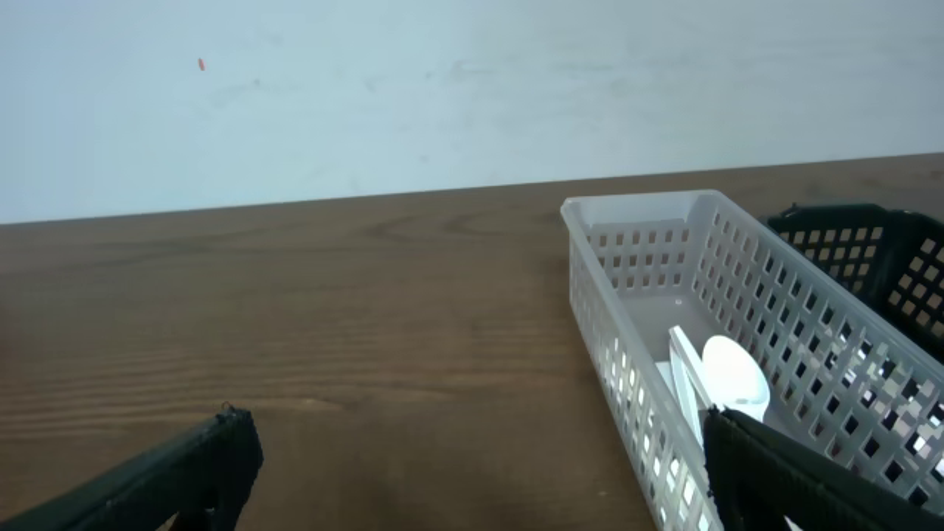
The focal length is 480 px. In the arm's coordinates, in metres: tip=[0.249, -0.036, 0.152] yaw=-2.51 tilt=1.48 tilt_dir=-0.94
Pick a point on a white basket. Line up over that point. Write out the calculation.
White basket: at (648, 280)
Going straight down, the gripper lands: below the picture
Offset right in the picture ≈ 0.145 m
Offset up in the picture ≈ 0.276 m
Picture right, in the arm's axes = (cos(yaw), sin(yaw)) = (cos(-2.51), sin(-2.51)) = (-0.807, -0.590)
Picture up, in the arm's axes = (-sin(yaw), cos(yaw)) = (0.590, -0.807)
Move = offset right × picture right + offset up × picture up = 0.145 × (-0.807, -0.590) + 0.276 × (0.590, -0.807) = (0.046, -0.308) m
New position = tip + move = (0.249, -0.036) + (0.046, -0.308) = (0.295, -0.344) m
Length of the move = √(0.046² + (-0.308)²) = 0.311 m
Lined up before moving (within 0.02 m)? 0.311 ≥ 0.02, so no
